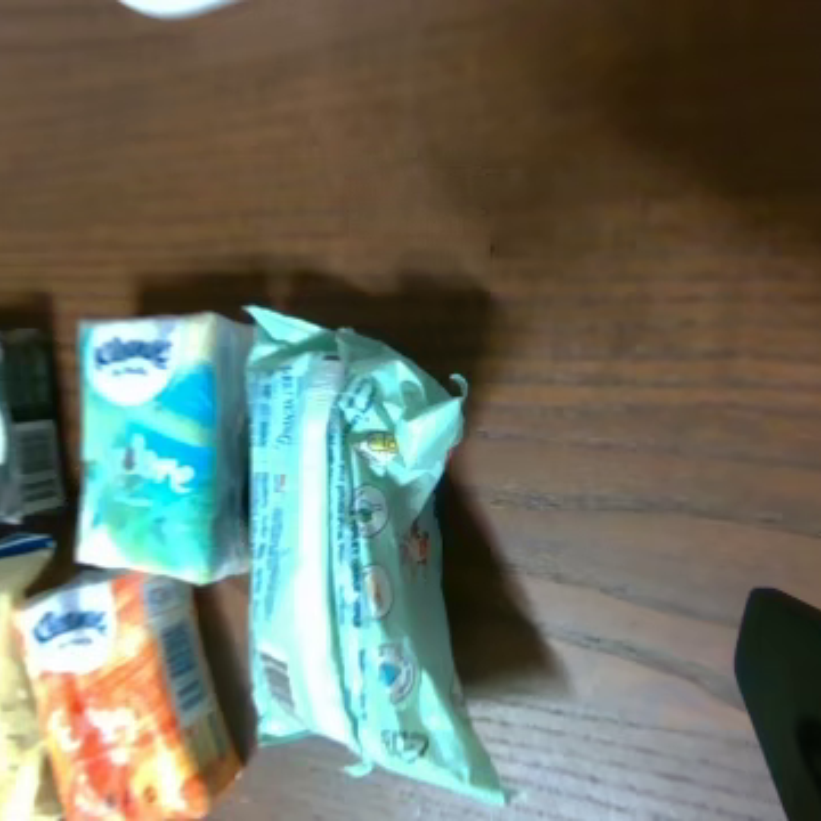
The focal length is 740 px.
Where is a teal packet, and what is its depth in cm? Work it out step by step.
Location: (356, 423)
Edges: (334, 331), (381, 764)
Apparent size = √((381 - 334)² + (764 - 331)²) = 436 px
Physical size ≈ 10.4 cm
Distance from the camera = focal length · physical size / apparent size = 740 · 10.4 / 436 = 17.7 cm
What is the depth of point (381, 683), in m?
0.168
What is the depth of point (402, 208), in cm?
20.6
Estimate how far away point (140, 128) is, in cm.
24.1
